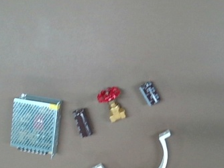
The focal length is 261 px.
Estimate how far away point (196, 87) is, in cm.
57.0
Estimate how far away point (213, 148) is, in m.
0.587
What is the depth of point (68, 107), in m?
0.601
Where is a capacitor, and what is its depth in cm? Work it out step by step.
Pixel: (83, 122)
Edge pixels: (78, 108), (87, 136)
Size in pixels = sqrt((87 - 78)**2 + (136 - 108)**2) = 29 px
True size ~ 6.4 cm
Depth = focal length * true size / size in pixels = 261 * 6.4 / 29 = 57.6 cm
